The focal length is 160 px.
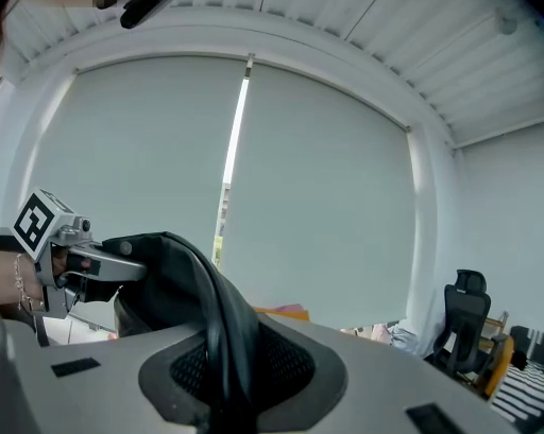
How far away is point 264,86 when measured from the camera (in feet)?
3.394

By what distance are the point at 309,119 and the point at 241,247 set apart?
1.019 metres

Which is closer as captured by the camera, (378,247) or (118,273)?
(118,273)

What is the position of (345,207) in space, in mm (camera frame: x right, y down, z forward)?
(508, -71, 1082)

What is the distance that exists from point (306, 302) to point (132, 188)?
49.60 inches

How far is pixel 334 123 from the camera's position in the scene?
115.8cm

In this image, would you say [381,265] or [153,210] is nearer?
[153,210]

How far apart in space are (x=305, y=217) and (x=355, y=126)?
93.5 cm

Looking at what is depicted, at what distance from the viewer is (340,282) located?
1.008 meters

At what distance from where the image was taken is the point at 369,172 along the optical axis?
118.9cm

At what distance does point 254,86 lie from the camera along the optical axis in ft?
3.323

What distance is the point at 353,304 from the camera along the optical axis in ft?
3.348

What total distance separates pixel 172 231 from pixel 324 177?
0.991 meters

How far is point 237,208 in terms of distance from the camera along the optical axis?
2.889 ft

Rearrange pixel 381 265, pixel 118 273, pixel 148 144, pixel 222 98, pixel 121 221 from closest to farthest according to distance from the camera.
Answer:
pixel 118 273 < pixel 121 221 < pixel 148 144 < pixel 222 98 < pixel 381 265

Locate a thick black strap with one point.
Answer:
(215, 305)

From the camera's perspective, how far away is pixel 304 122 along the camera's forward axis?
1.080m

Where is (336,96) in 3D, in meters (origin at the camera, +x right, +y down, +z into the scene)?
(0.582, -1.054, 1.222)
